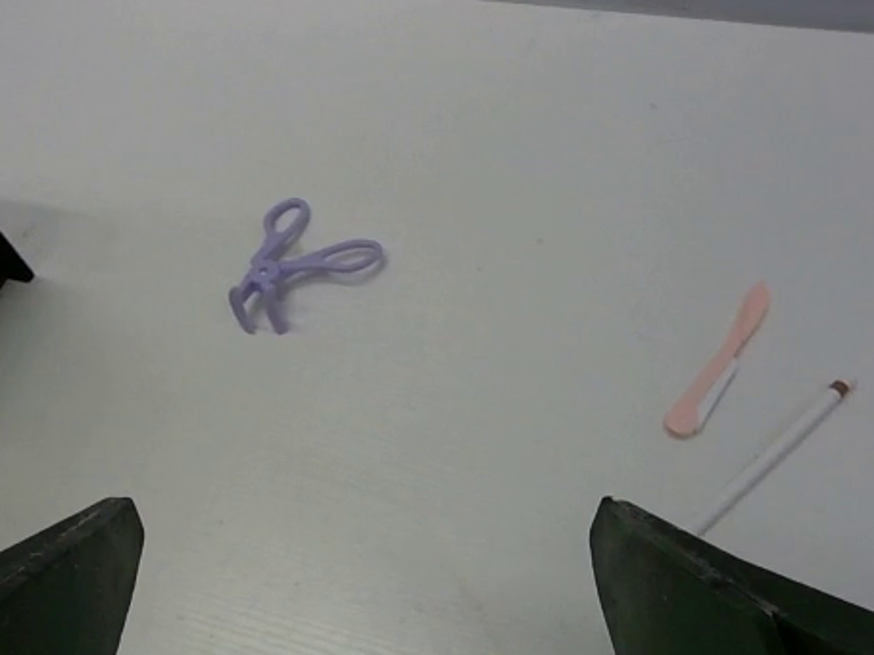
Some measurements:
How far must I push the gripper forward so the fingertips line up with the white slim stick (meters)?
0.159
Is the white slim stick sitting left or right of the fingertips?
right
